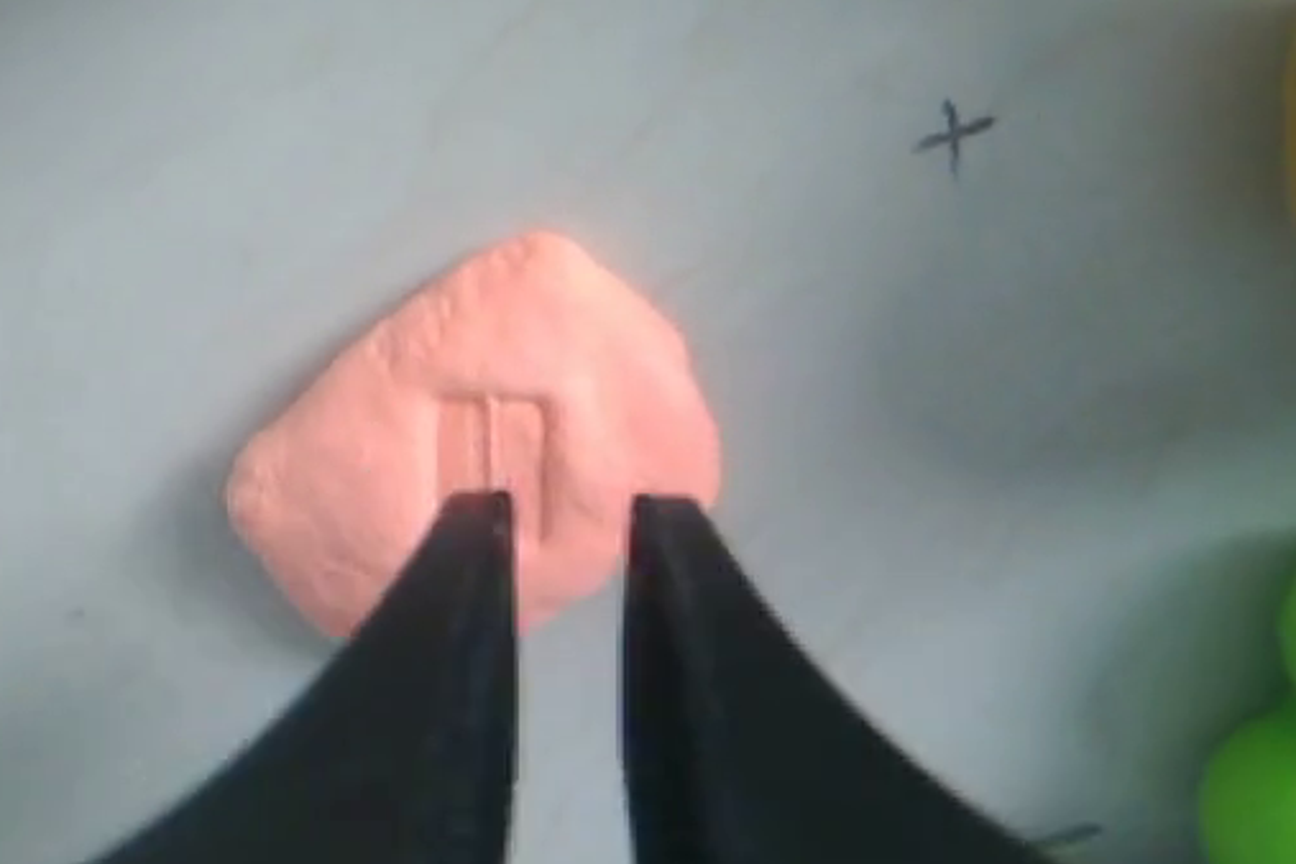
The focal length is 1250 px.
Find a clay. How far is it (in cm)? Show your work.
Pixel: (527, 374)
Opposite edges: (292, 601), (665, 323)
Apparent size = sqrt((665 - 292)^2 + (601 - 323)^2) = 465 px
True size ≈ 6.0 cm
Depth = focal length * true size / apparent size = 1250 * 6.0 / 465 = 16.1 cm
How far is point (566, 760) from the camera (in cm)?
18.0
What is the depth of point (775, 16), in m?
0.16
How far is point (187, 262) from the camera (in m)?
0.16
